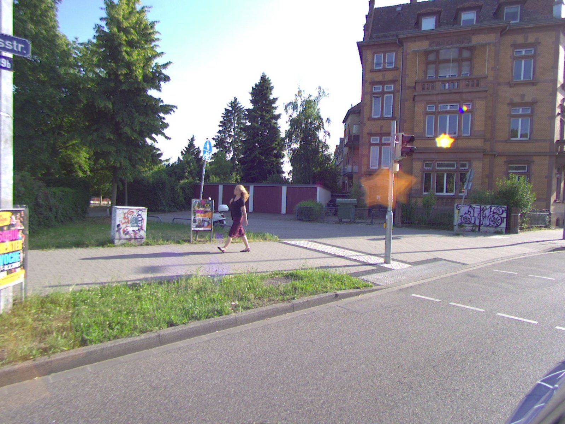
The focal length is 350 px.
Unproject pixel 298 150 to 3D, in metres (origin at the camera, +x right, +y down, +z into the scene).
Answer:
(1.99, -7.54, 44.49)

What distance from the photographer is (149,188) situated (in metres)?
24.8

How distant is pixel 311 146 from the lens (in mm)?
42451

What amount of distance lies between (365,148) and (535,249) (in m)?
15.0

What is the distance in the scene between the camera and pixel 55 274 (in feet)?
18.9

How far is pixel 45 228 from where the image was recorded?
11758 mm

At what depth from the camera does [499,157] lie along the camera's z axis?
79.0 feet

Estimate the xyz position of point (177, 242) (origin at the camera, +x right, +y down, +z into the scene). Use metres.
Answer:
(-2.97, 0.81, 9.75)

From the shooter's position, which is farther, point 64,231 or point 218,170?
point 218,170

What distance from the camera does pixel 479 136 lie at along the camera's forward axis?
22.8 m

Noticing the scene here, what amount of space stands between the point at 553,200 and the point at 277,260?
911 inches

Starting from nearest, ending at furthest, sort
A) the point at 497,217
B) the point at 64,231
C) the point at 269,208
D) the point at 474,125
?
the point at 64,231, the point at 497,217, the point at 474,125, the point at 269,208

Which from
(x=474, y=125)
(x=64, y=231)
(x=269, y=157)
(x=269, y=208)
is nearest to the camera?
(x=64, y=231)

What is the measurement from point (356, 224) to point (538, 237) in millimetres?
8267

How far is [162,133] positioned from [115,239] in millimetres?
9611

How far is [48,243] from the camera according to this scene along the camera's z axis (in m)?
8.13

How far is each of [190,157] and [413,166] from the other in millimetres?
45398

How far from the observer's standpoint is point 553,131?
23.1m

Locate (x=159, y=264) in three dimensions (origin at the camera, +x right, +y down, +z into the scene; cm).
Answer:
(-248, 102, 696)

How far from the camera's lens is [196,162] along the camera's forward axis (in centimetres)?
6820

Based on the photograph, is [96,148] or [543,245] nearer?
[543,245]

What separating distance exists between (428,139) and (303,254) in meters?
18.0
